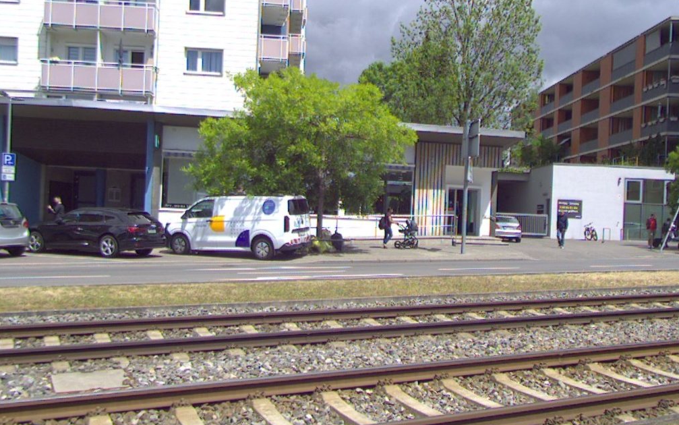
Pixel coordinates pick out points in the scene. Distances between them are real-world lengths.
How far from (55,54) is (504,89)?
27277 millimetres

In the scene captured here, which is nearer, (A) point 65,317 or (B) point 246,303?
(A) point 65,317

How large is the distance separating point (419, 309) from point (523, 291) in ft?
9.75

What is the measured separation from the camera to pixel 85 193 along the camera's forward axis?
34158 millimetres

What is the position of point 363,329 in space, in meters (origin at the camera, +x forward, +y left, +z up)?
(8.59, -0.30, -1.45)

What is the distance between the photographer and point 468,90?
48451 millimetres

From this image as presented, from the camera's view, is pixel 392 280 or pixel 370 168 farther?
pixel 370 168

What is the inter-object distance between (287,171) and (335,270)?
7513mm

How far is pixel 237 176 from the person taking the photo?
82.7 ft

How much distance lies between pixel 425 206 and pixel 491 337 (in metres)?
22.1

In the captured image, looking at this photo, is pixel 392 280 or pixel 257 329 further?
pixel 392 280

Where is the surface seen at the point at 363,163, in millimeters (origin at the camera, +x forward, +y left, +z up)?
(24323, -855, 1720)

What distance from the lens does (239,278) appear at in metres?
13.0

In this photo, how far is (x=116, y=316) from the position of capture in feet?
28.3

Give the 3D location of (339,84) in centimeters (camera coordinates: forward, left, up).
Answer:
(2102, 1, 389)

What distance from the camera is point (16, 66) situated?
1197 inches

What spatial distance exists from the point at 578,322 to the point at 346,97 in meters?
11.9

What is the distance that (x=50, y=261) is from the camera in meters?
17.6

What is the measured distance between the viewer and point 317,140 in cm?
2311

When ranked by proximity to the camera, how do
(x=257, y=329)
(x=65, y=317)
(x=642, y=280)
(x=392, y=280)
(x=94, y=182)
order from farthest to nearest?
(x=94, y=182)
(x=642, y=280)
(x=392, y=280)
(x=65, y=317)
(x=257, y=329)

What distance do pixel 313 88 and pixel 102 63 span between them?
13312mm

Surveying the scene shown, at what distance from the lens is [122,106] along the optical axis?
2642 centimetres

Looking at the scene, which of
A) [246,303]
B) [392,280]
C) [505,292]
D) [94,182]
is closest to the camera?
[246,303]
